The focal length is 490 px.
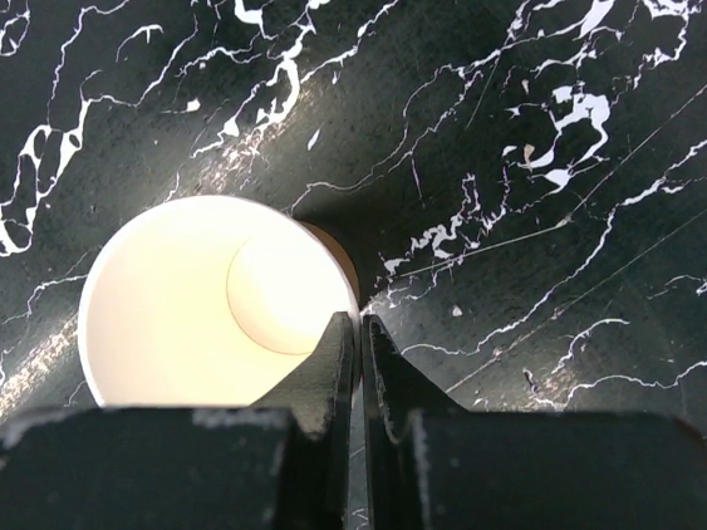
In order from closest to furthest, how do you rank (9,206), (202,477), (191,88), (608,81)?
(202,477)
(608,81)
(191,88)
(9,206)

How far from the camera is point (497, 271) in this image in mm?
221

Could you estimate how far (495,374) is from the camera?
0.231 metres

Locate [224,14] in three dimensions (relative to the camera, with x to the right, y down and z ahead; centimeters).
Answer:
(-5.8, -11.2, 21.8)

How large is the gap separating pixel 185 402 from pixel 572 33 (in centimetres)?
20.6

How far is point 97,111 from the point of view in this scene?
9.37 inches

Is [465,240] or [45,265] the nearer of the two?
[465,240]

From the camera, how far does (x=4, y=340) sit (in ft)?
0.908

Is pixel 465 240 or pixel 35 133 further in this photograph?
pixel 35 133

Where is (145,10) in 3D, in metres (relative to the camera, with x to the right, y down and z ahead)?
(-0.095, -0.116, 0.224)

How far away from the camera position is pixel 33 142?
24.7cm

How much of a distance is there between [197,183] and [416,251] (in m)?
0.109

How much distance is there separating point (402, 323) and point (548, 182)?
9.1cm

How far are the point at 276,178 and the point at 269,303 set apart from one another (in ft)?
0.204

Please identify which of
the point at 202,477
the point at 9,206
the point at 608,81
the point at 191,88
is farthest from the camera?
the point at 9,206

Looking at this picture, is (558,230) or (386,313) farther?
(386,313)

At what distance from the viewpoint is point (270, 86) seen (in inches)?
8.70

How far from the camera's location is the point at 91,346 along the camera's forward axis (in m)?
0.152

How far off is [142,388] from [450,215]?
0.141 m

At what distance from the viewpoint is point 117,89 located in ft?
0.767

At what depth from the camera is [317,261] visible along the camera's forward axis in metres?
0.194

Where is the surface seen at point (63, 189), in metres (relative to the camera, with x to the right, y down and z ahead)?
(-0.147, -0.039, 0.250)

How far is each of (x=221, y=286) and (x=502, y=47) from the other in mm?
152
